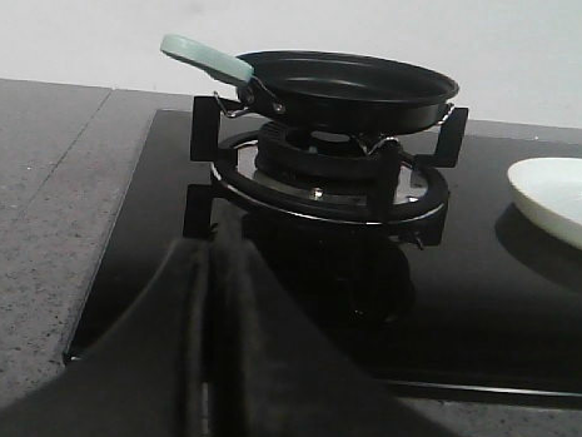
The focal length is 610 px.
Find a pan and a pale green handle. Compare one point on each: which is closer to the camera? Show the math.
Pan: pixel (352, 88), depth ≈ 50.4 cm
Pale green handle: pixel (227, 69), depth ≈ 34.3 cm
Compare the depths: 34.3 < 50.4
Answer: pale green handle
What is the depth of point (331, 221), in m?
0.389
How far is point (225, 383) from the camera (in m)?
0.088
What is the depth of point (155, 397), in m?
0.065
